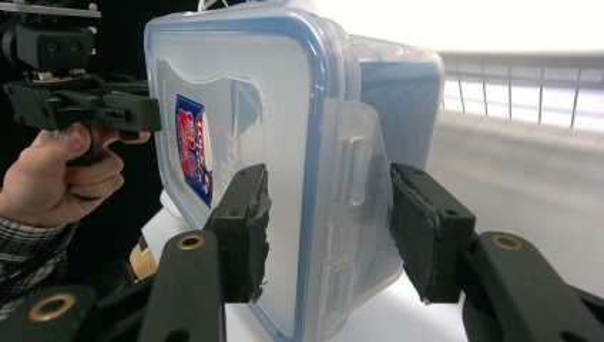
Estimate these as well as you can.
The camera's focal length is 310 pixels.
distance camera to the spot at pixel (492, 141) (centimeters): 32
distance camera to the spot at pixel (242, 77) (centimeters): 12
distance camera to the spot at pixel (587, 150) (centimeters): 27
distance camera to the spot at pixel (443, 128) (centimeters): 36
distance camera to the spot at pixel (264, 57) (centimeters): 10
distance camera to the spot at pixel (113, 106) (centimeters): 21
